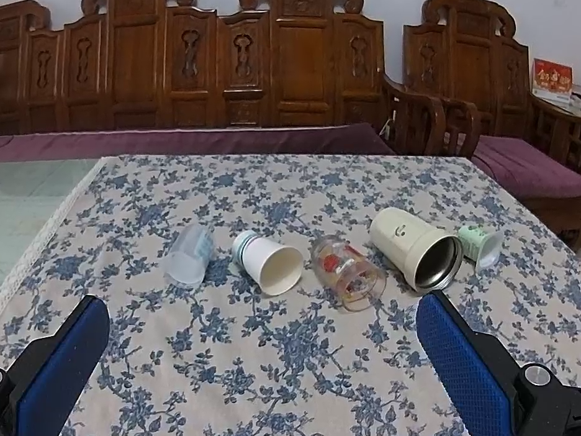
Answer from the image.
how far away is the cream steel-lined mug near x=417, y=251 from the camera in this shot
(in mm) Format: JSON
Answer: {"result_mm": 462}
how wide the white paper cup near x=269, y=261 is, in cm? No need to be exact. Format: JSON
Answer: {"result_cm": 6}
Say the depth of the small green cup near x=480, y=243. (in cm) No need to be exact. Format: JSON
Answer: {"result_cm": 51}
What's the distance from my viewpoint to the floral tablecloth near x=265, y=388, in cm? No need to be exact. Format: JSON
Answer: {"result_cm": 36}
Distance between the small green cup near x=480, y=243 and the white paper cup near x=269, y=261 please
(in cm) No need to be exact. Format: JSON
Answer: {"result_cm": 33}
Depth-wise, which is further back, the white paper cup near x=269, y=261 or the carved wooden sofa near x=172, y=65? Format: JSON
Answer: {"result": "carved wooden sofa"}
